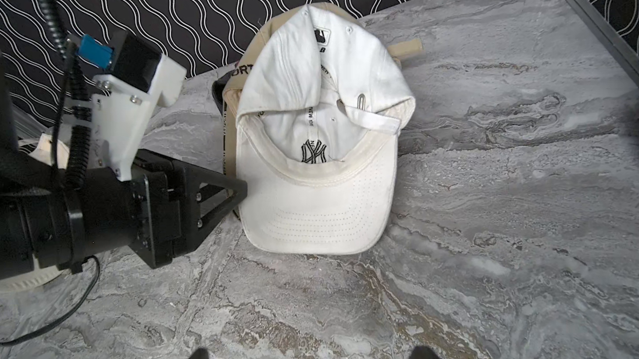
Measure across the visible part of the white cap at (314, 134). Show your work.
True size: about 17.8 cm
Edge pixels: (237, 116), (396, 154)
Apparent size = sqrt((396 - 237)^2 + (154 - 116)^2) = 163 px
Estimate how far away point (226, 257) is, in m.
0.406
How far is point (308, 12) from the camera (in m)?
0.337
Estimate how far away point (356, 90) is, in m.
0.345
